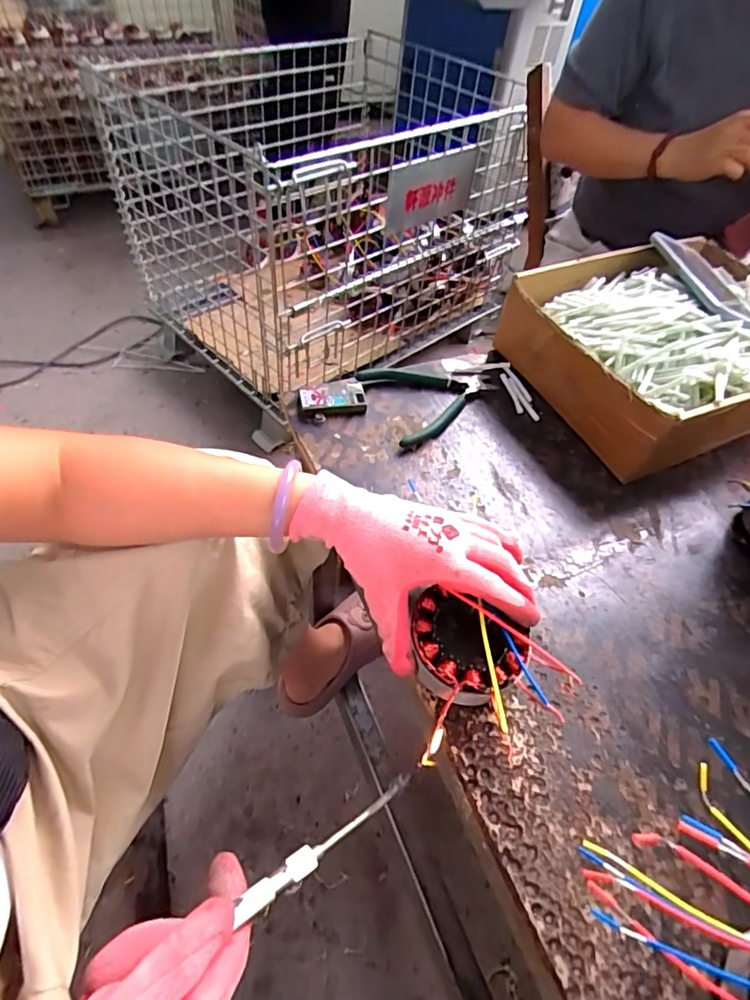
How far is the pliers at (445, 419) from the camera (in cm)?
56.8
